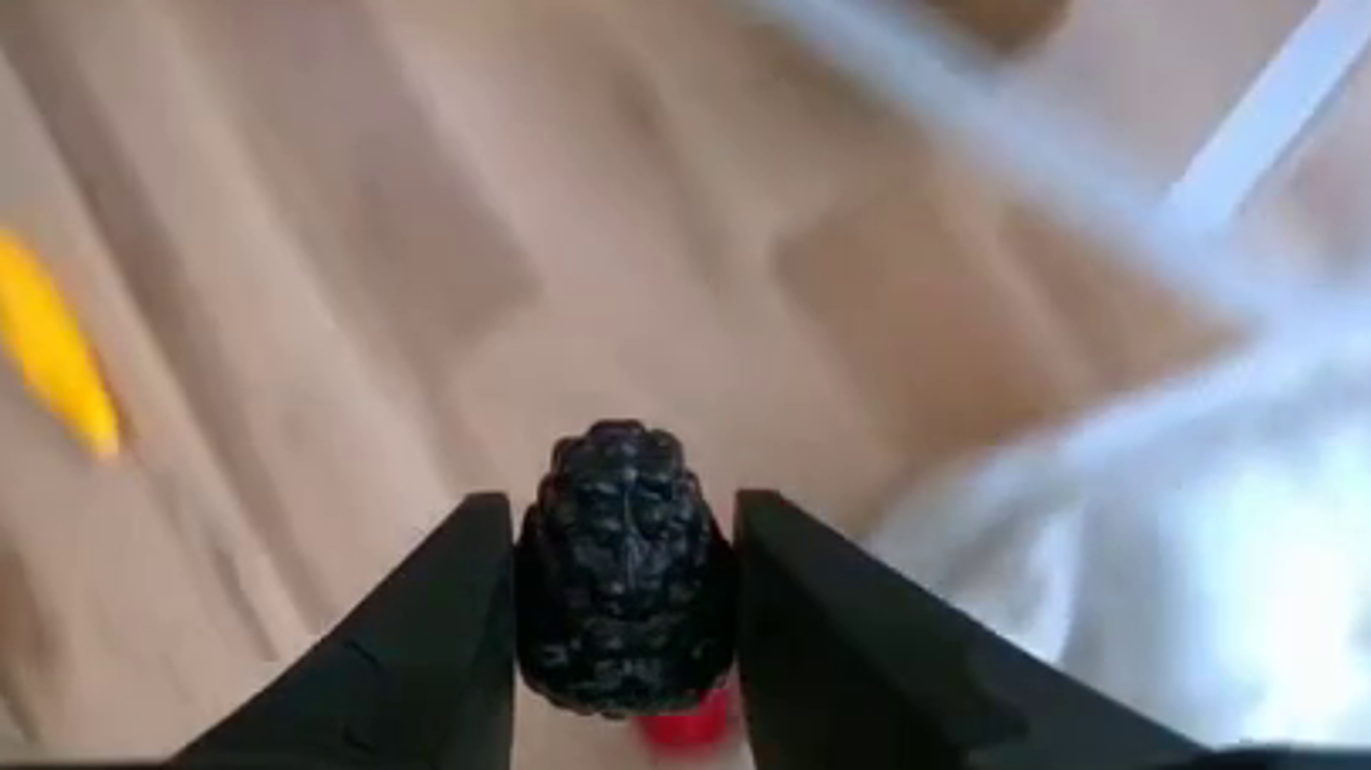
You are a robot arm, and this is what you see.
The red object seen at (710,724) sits 22.2cm from the camera.
